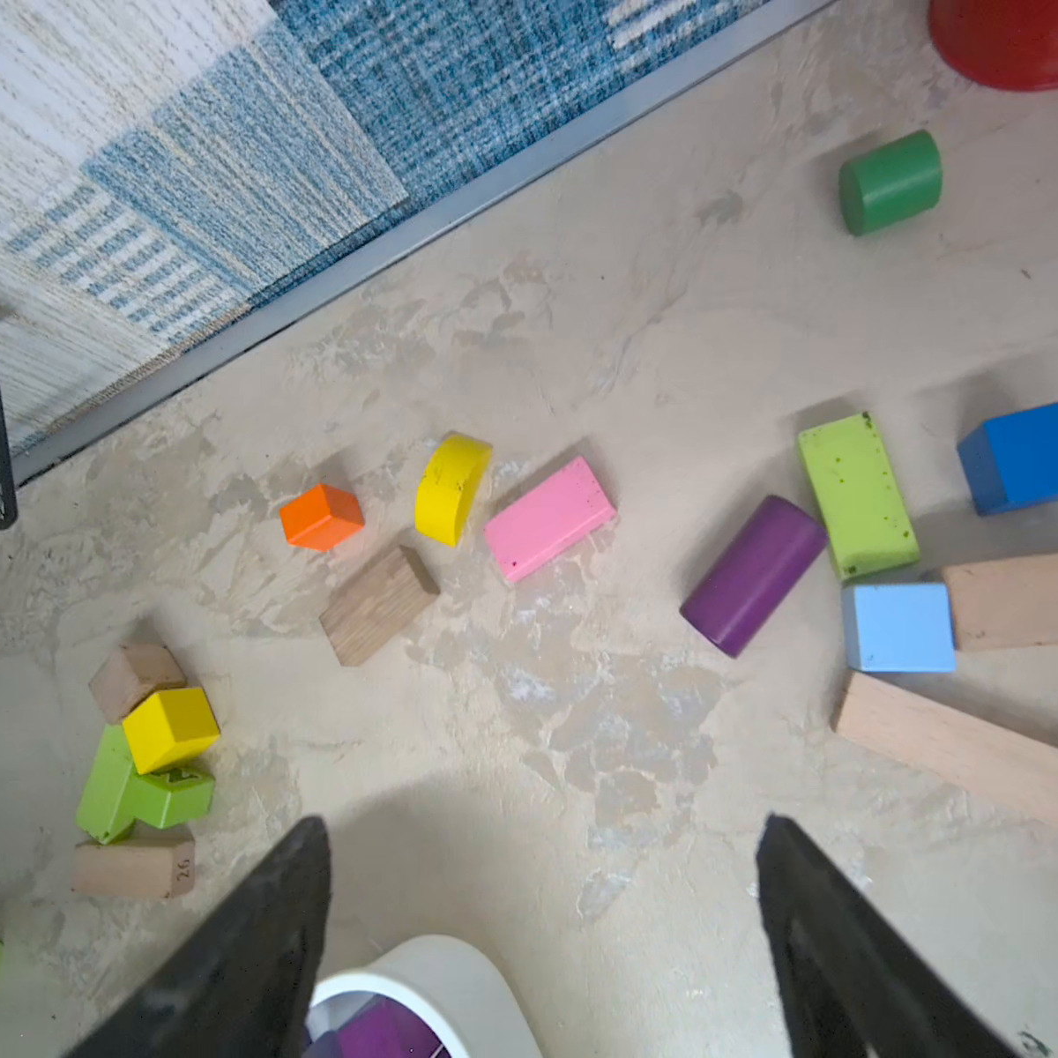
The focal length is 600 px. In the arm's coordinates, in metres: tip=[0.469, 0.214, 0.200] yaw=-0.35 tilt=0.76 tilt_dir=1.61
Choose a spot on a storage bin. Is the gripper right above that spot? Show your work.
Storage bin: at (443, 962)
Where the gripper would land: (686, 743)
Gap right in the picture ≈ -0.101 m
Gap up in the picture ≈ -0.084 m
Picture right, in the arm's axes = (cos(yaw), sin(yaw)) = (cos(-0.35), sin(-0.35)) = (0.939, -0.343)
Picture up, in the arm's axes = (-sin(yaw), cos(yaw)) = (0.343, 0.939)
Move = gap right * picture right + gap up * picture up = -0.101 * (0.939, -0.343) + (-0.084) * (0.343, 0.939) = (-0.124, -0.044) m
New position = tip + move = (0.469, 0.214) + (-0.124, -0.044) = (0.345, 0.170) m
Length of the move = sqrt((-0.124)^2 + (-0.044)^2) = 0.132 m
Lined up (within 0.02 m)? 0.132 >= 0.02, so no
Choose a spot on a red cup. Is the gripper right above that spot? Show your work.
Red cup: at (1048, 38)
Where the gripper would land: (686, 743)
Gap right in the picture ≈ 0.160 m
Gap up in the picture ≈ 0.263 m
Picture right, in the arm's axes = (cos(yaw), sin(yaw)) = (cos(-0.35), sin(-0.35)) = (0.939, -0.343)
Picture up, in the arm's axes = (-sin(yaw), cos(yaw)) = (0.343, 0.939)
Move = gap right * picture right + gap up * picture up = 0.160 * (0.939, -0.343) + 0.263 * (0.343, 0.939) = (0.240, 0.192) m
New position = tip + move = (0.469, 0.214) + (0.240, 0.192) = (0.709, 0.406) m
Length of the move = sqrt(0.240^2 + 0.192^2) = 0.307 m
Lined up (within 0.02 m)? 0.307 >= 0.02, so no
